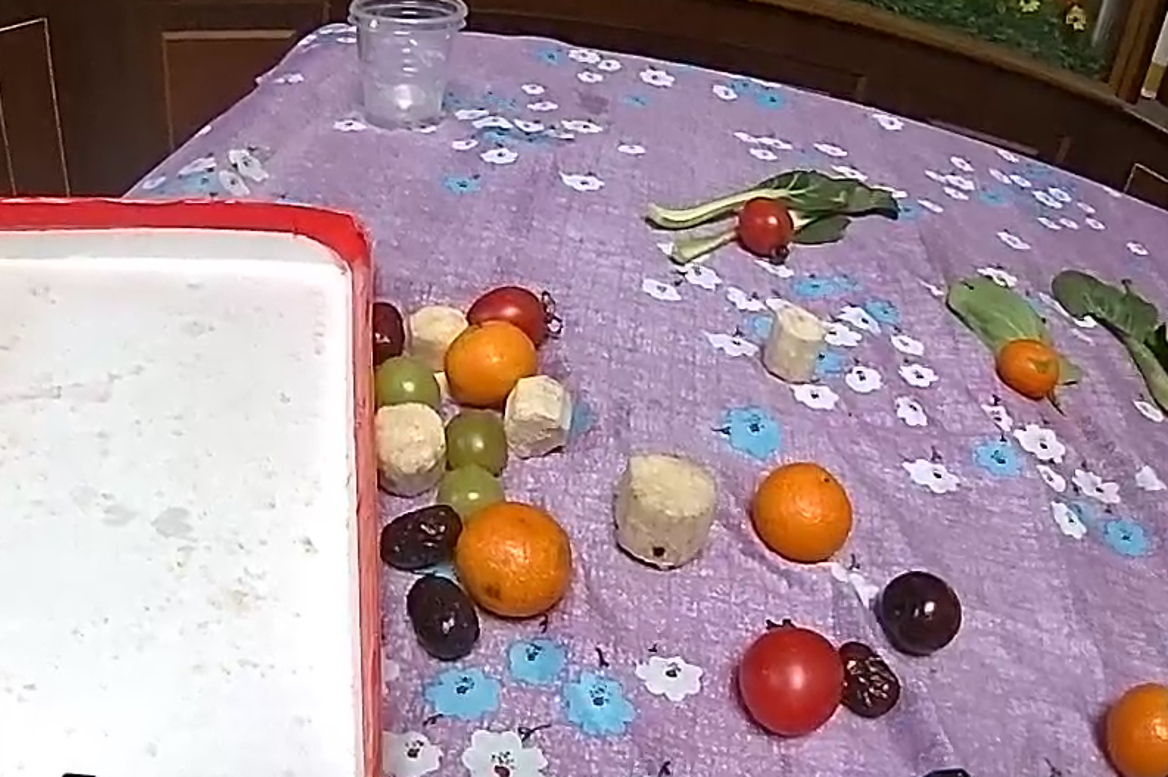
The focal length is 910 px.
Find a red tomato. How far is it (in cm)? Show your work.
Location: (790, 677)
Opposite edges: (789, 626), (789, 735)
Size in the image = 735 - 626 = 109 px
Actual size ≈ 3.2 cm
Distance from the camera = focal length × actual size / size in the image = 910 × 3.2 / 109 = 26.7 cm
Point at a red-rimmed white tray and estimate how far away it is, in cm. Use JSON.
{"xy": [69, 524], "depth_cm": 28.1}
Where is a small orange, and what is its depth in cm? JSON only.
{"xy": [1149, 730], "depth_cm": 24.8}
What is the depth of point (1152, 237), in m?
0.647
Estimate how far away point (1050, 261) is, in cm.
56.2
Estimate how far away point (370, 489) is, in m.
0.283
